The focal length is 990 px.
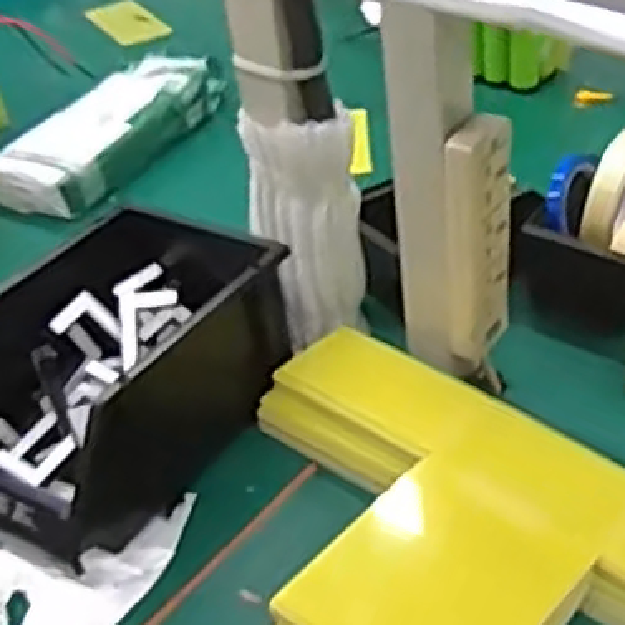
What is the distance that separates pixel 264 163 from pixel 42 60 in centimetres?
60.4

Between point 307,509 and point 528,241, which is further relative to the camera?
point 528,241

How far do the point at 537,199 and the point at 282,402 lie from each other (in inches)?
10.82

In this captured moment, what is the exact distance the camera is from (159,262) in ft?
2.707

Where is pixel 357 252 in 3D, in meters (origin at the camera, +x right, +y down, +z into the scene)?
(0.036, -0.044, 0.761)

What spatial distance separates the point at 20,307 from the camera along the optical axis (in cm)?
73.2

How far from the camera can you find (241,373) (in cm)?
72.8

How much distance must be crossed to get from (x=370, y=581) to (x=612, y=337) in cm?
32.2

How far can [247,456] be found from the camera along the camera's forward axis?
732mm

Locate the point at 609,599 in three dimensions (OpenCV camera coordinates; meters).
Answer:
(0.179, 0.173, 0.566)

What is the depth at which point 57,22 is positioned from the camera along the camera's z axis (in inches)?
67.61

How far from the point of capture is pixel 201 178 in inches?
48.51

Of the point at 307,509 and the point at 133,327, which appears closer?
the point at 307,509

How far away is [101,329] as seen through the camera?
78.3 cm

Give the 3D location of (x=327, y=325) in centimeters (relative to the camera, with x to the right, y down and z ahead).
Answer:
(1.4, 1.2, 78.4)

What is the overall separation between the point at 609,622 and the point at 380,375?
23.9cm

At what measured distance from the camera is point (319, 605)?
22.82 inches

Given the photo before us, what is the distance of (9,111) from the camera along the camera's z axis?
4.031 feet

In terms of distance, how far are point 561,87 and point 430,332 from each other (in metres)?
0.546

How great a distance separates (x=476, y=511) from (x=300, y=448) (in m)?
0.165

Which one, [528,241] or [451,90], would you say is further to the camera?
[528,241]
